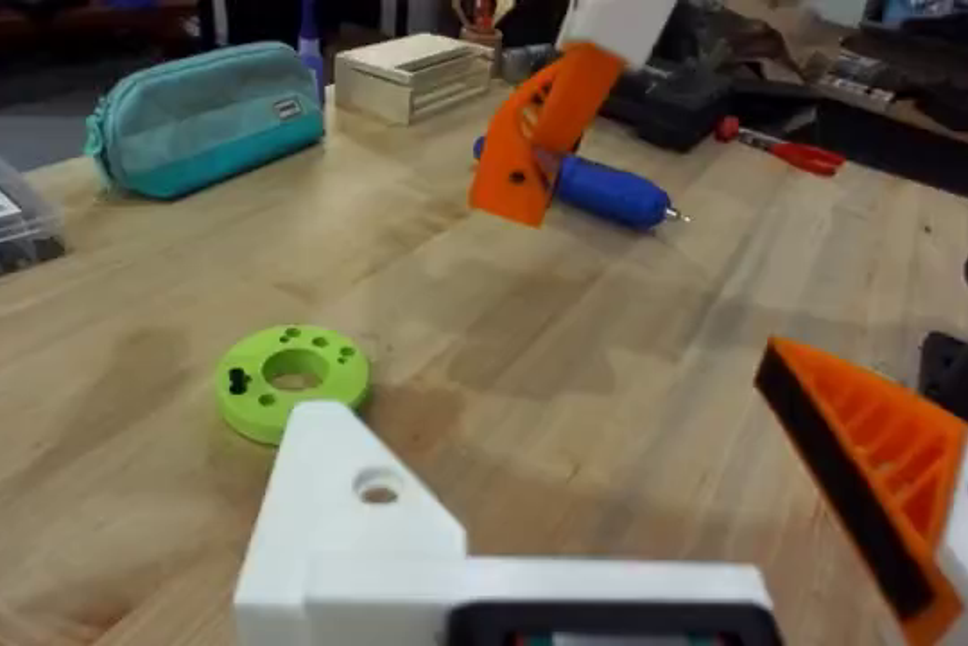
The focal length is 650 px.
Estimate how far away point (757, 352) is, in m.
0.49
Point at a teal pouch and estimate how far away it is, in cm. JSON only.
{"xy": [208, 113], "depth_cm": 57.9}
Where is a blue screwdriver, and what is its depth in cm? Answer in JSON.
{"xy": [606, 191], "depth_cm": 61.6}
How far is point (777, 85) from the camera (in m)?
1.34
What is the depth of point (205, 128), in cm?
57.7
